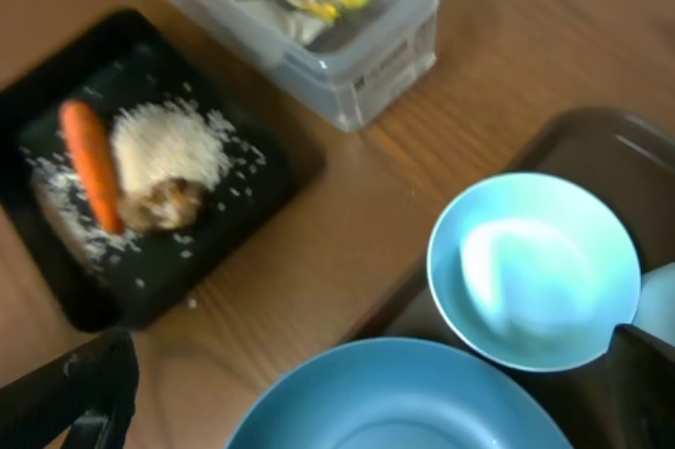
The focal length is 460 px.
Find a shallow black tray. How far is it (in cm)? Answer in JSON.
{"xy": [120, 69], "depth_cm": 45.2}
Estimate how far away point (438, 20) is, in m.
0.433
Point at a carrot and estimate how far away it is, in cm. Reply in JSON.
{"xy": [82, 126], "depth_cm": 39.4}
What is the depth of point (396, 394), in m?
0.279
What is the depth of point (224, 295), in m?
0.341
